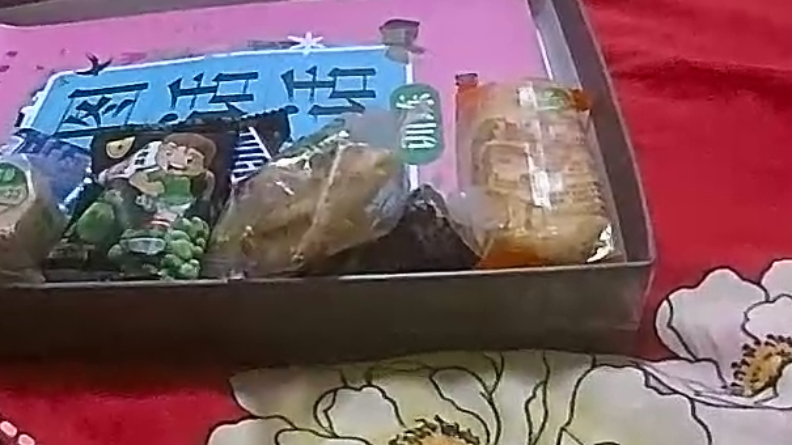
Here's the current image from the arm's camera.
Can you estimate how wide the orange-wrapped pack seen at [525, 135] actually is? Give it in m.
0.045 m
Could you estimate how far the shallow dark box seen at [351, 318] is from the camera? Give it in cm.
22.2 cm
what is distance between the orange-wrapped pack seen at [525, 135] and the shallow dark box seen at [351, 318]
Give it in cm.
8.7 cm
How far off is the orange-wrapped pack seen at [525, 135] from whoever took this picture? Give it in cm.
25.4 cm
